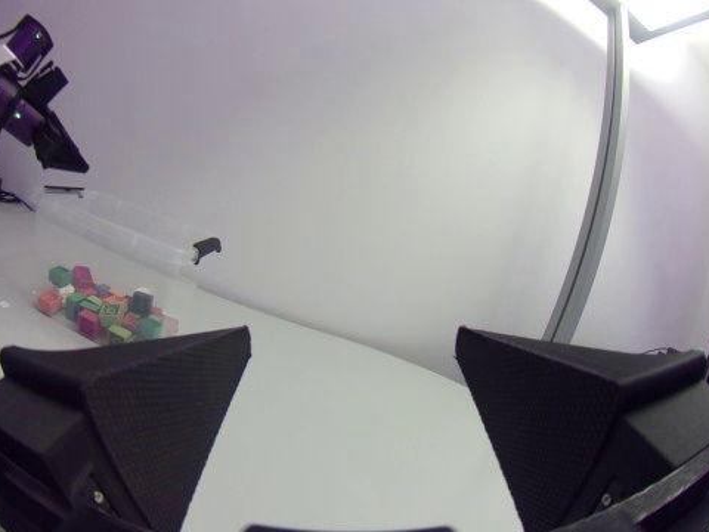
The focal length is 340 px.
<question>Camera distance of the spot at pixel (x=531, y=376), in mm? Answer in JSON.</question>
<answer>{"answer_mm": 63}</answer>
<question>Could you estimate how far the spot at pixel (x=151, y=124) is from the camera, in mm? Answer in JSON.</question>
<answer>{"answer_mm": 702}</answer>
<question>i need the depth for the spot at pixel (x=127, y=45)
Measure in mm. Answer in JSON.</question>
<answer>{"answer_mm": 642}</answer>
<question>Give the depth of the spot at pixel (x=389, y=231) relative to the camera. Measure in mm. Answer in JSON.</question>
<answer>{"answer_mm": 806}</answer>
